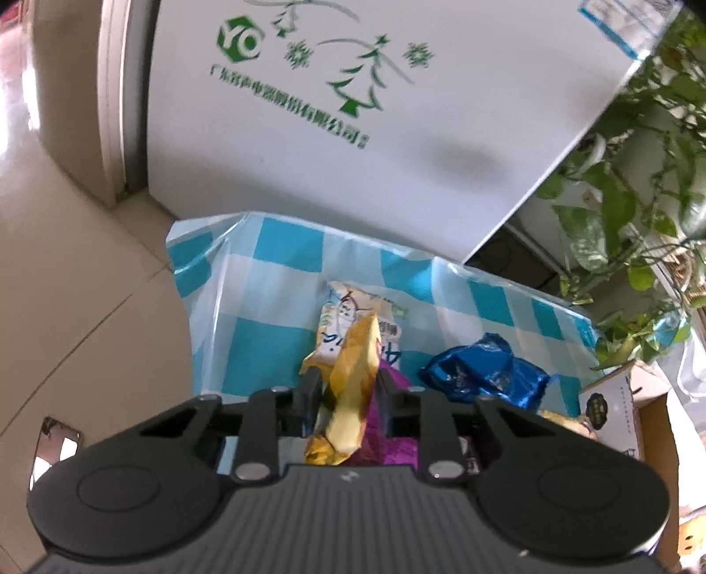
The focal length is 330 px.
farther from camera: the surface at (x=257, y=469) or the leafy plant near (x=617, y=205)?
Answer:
I'd go with the leafy plant near (x=617, y=205).
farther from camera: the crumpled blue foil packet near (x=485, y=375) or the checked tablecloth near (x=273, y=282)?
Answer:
I'd go with the checked tablecloth.
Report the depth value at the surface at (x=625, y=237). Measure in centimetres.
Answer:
I'd say 26 centimetres.
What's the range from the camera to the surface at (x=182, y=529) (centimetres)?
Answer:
Depth: 4 centimetres.
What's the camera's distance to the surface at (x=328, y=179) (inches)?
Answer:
I'd estimate 14 inches.
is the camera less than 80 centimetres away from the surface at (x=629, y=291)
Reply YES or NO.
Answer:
YES
